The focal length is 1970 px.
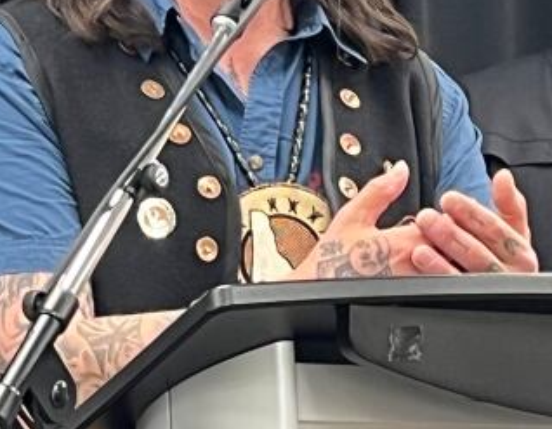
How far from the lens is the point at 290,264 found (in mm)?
1869

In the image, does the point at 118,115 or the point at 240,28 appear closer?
the point at 240,28

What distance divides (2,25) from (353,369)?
83cm

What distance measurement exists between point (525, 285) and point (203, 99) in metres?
0.83

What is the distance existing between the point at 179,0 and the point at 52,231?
37 centimetres

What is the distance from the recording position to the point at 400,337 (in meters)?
1.22

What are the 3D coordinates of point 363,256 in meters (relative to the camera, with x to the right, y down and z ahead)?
(0.07, 0.03, 1.53)

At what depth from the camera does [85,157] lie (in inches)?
74.3

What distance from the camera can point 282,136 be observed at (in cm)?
200

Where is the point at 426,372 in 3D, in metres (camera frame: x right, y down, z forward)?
(0.09, 0.10, 1.22)

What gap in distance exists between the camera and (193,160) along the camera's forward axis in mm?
1858

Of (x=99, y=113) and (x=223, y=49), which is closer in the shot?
(x=223, y=49)

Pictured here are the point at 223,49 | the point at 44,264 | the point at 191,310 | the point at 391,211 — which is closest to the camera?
the point at 191,310

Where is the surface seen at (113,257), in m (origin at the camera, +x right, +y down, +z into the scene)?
(-0.15, 0.04, 1.85)

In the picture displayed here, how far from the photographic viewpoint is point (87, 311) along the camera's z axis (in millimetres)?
1756

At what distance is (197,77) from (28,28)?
560mm

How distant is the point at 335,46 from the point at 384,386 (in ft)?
2.82

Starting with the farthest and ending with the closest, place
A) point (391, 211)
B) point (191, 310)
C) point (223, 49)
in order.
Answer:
point (391, 211)
point (223, 49)
point (191, 310)

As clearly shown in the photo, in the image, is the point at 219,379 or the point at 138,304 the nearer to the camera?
the point at 219,379

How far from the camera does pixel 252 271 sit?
6.05ft

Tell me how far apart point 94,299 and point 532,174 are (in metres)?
1.11

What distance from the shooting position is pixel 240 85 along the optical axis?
2.02 m

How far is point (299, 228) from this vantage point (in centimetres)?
190
